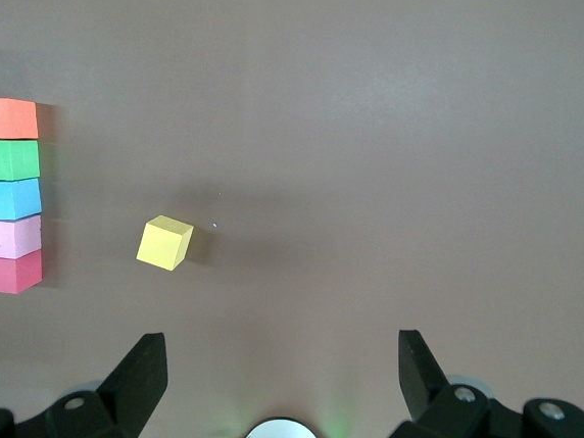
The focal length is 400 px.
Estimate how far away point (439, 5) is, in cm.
60.1
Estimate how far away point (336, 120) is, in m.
0.64
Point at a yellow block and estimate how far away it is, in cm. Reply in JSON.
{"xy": [164, 243], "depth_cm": 61.4}
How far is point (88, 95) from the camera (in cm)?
64.1
